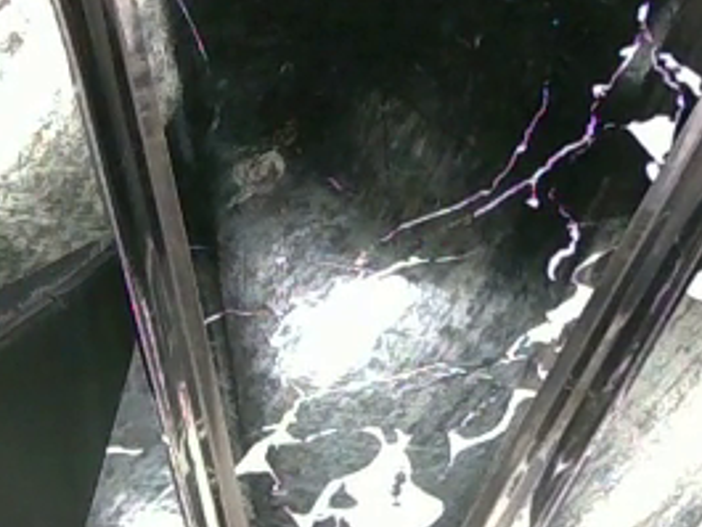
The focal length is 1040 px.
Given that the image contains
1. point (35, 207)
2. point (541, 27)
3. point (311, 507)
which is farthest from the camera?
point (311, 507)

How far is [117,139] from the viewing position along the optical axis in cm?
14.6

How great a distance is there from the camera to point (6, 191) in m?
0.153

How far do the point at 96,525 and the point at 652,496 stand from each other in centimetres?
9.2

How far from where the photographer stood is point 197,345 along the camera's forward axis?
163 millimetres

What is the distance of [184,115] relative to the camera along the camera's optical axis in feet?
0.476

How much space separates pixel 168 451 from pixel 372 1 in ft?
0.265

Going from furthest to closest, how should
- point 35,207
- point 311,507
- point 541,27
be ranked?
point 311,507, point 35,207, point 541,27

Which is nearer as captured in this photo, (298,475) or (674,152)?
(674,152)

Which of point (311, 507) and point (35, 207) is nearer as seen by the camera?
point (35, 207)

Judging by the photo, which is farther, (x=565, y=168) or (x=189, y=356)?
(x=189, y=356)

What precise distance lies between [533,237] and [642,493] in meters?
0.050

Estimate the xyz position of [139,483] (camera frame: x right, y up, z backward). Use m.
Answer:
(-0.034, -0.035, -0.176)

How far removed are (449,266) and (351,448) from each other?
0.036 meters

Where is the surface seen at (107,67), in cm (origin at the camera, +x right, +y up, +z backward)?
(-3.3, 2.7, -14.1)

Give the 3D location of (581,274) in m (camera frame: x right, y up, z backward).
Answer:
(0.034, -0.001, -0.151)

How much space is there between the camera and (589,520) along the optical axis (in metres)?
0.172

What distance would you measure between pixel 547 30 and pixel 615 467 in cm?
7.3

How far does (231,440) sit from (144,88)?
0.059 meters

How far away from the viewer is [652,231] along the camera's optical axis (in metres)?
0.147

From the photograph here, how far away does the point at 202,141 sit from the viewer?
5.78 inches

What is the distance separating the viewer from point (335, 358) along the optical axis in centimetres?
16.2

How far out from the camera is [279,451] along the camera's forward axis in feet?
0.561
